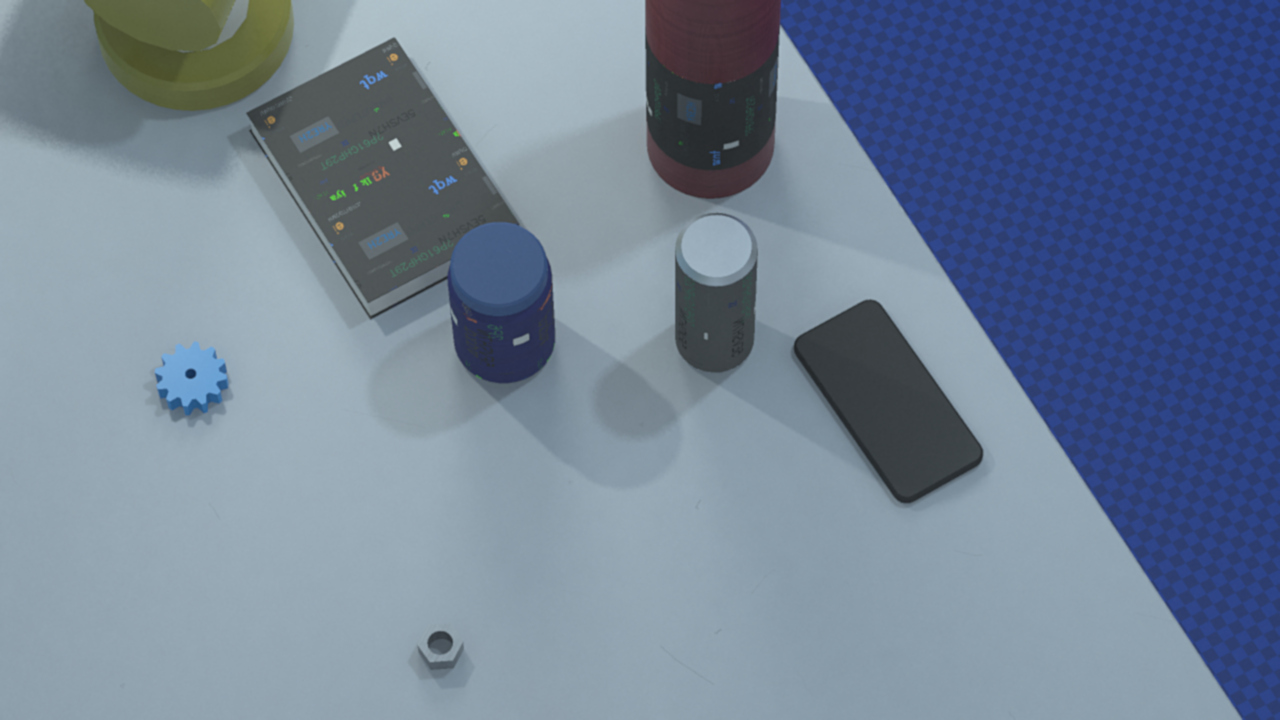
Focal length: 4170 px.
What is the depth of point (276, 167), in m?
2.849
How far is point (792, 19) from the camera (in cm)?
395.7
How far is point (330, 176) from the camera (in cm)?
282.2
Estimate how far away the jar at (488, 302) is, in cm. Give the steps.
Real size ≈ 6.7 cm
Edges: (450, 305), (553, 299)
Size in pixels = sqrt((553 - 450)^2 + (305 - 299)^2) = 103 px
Depth = focal length * real size / size in pixels = 4170 * 6.7 / 103 = 271.3 cm
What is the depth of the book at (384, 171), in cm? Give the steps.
Real size ≈ 12.1 cm
Edges: (307, 221), (454, 126)
Size in pixels = sqrt((454 - 307)^2 + (221 - 126)^2) = 175 px
Depth = focal length * real size / size in pixels = 4170 * 12.1 / 175 = 288.3 cm
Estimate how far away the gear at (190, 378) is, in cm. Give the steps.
Real size ≈ 4.5 cm
Edges: (158, 383), (225, 374)
Size in pixels = sqrt((225 - 158)^2 + (383 - 374)^2) = 68 px
Depth = focal length * real size / size in pixels = 4170 * 4.5 / 68 = 276.0 cm
